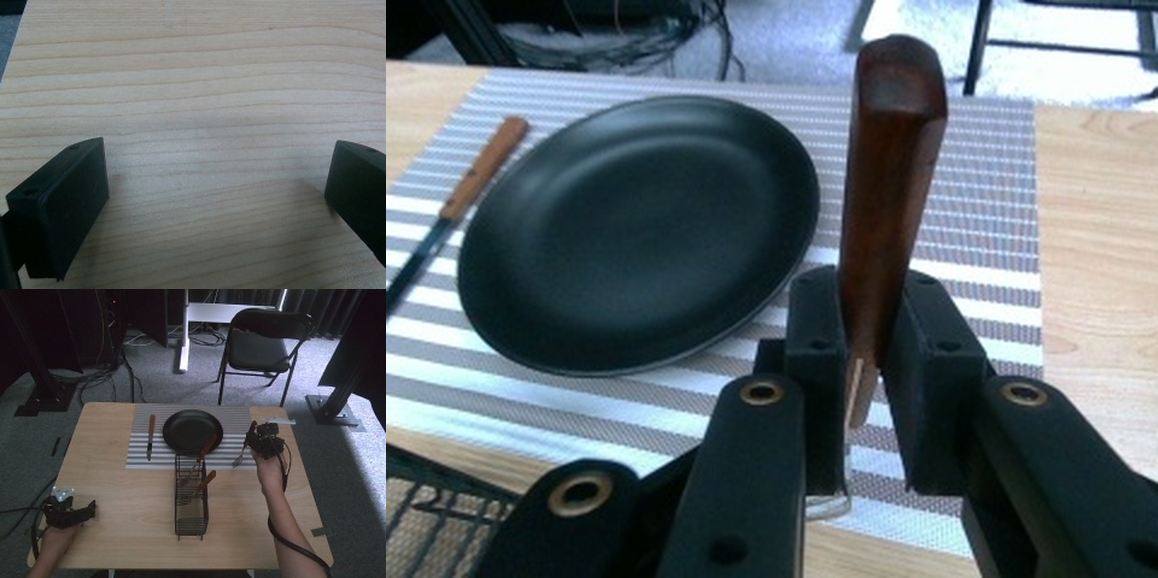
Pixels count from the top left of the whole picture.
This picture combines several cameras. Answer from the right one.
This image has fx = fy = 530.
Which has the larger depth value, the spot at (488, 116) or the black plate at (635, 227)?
spot at (488, 116)
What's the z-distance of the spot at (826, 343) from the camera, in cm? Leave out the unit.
7.9
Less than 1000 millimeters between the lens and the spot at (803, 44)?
No
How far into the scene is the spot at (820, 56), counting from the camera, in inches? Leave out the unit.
57.6
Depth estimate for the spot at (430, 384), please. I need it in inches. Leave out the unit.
12.0
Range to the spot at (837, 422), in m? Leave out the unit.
0.080
